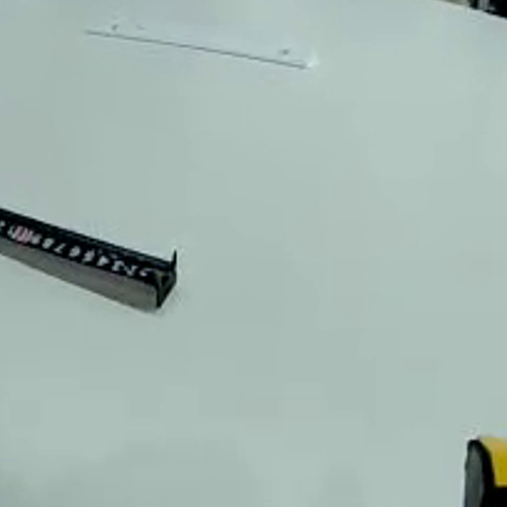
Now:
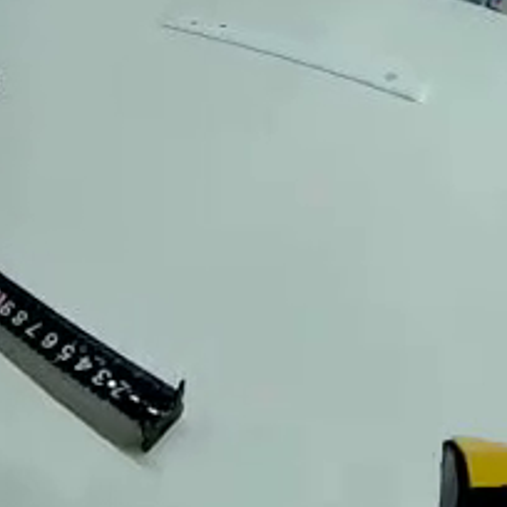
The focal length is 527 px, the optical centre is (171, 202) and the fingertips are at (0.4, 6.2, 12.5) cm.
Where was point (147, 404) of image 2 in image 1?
[154, 274]
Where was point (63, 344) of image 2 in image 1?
[85, 252]
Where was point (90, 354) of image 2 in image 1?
[106, 253]
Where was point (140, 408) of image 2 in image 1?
[148, 279]
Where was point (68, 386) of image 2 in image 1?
[95, 277]
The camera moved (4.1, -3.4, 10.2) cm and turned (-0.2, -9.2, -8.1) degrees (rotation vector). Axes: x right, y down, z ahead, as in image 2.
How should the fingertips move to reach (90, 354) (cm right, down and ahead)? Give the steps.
Same point in image 1: (106, 253)
Lens distortion: small
Without the rotation = (106, 253) rotated by (0.2, 9.2, 8.1) degrees = (184, 247)
Parallax in y = 247 - 354 = -107 px
Pixels from centre = 247 - 202 = 45 px
Depth = (focal length · move down - pixels from centre · move ahead) / parallax = (527 · (-3.4) - 45 · 10.2) / (-107) = (-1791.8 - 459) / (-107) = -2250.8 / (-107) = 21.0 cm
Right of the camera ≈ -3.4 cm
Down from the camera ≈ 6.3 cm
From the fingertips = (right, down, depth) - fingertips = (-3.4, 6.3, 21.0) - (0.4, 6.2, 12.5) = (-3.8, 0.1, 8.5) cm
Between the fingers? no
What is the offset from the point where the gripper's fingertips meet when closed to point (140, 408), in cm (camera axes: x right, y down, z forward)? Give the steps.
Same point in image 1: (148, 279)
Lens distortion: too large to triangulate
Estimated depth ≈ 18.3 cm
Right of the camera ≈ -1.1 cm
Down from the camera ≈ 7.6 cm
From the fingertips = (right, down, depth) - fingertips = (-1.1, 7.6, 18.3) - (0.4, 6.2, 12.5) = (-1.5, 1.4, 5.8) cm
Between the fingers? no
